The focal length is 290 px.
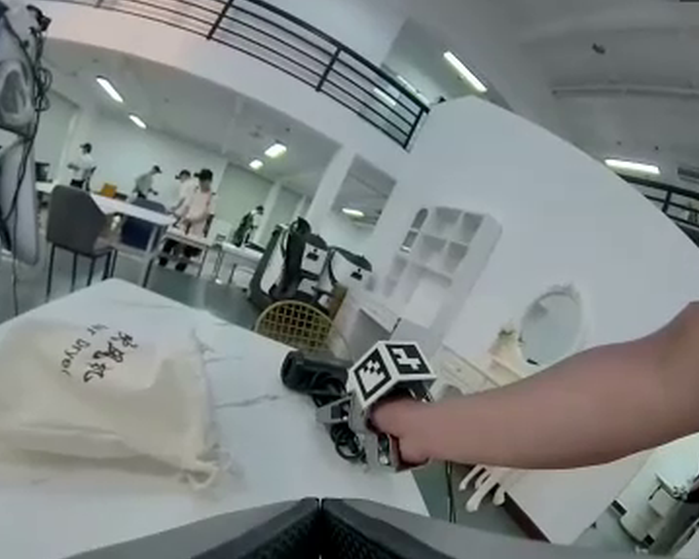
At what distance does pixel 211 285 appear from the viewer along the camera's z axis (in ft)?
12.37

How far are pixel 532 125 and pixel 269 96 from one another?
314.6cm

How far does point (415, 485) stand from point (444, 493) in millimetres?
1649

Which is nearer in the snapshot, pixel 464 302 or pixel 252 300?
pixel 464 302

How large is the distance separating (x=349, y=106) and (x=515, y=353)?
3.89 m

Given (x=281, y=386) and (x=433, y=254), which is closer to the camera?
(x=281, y=386)

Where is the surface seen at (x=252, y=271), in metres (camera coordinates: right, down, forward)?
(-1.458, -0.151, 4.351)

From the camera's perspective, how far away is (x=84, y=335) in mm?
248

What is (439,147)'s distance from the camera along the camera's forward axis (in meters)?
4.10

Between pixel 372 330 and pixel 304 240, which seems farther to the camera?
pixel 372 330

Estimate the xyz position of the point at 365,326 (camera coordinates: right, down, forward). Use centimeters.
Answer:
(17.0, 49.2, 311.8)

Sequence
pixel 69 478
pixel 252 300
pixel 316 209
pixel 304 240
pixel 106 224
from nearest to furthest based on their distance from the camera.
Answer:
pixel 69 478, pixel 106 224, pixel 304 240, pixel 252 300, pixel 316 209

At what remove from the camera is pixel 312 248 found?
139.06 inches

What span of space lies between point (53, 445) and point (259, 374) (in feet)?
1.21

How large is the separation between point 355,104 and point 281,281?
315.3 cm

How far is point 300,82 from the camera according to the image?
386.8 cm

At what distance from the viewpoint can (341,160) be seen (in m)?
4.31

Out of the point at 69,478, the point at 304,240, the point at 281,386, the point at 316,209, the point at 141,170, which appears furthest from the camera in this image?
the point at 141,170

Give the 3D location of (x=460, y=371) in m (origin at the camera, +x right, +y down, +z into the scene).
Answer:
(0.836, 0.648, 2.058)

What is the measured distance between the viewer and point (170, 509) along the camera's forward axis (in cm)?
18.7

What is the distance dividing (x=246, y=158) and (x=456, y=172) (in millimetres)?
4409

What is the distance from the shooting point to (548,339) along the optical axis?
6.735 feet

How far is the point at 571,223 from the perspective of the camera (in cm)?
227.0
